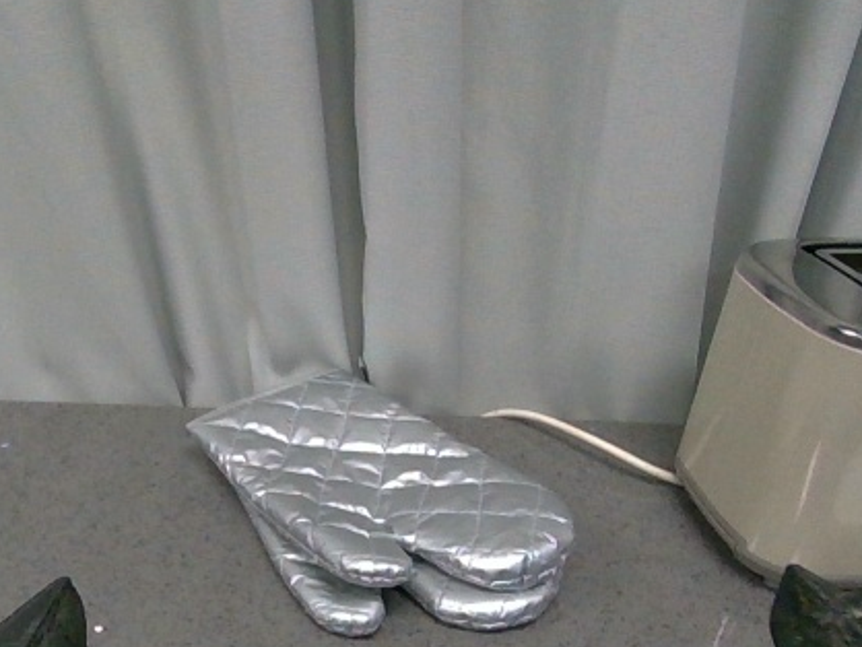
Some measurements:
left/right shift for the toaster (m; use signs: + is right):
0.268
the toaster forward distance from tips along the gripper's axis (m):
0.313
